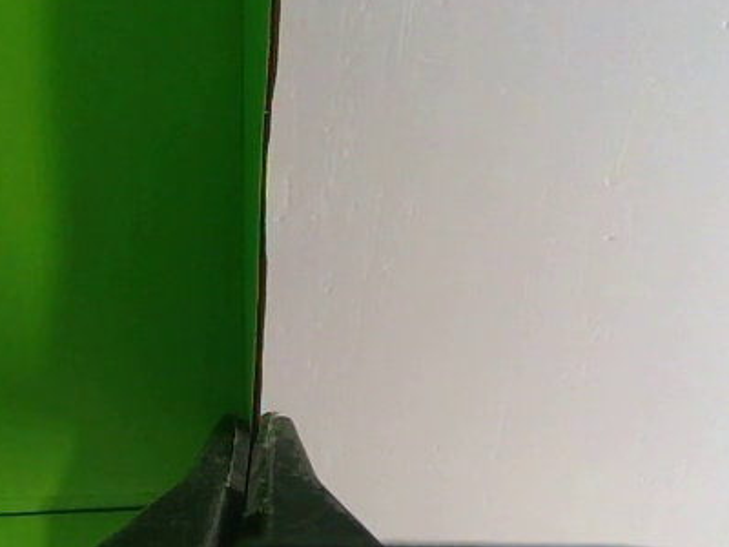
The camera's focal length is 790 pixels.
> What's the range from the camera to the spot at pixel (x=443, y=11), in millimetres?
579 millimetres
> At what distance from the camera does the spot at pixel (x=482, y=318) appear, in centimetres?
61.0 centimetres
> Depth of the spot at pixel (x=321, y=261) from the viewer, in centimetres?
60.3 centimetres
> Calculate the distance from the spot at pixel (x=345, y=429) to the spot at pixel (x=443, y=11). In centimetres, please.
31.8 centimetres
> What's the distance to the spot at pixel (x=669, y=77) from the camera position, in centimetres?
58.6 centimetres
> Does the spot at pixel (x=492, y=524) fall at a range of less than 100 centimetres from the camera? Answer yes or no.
yes
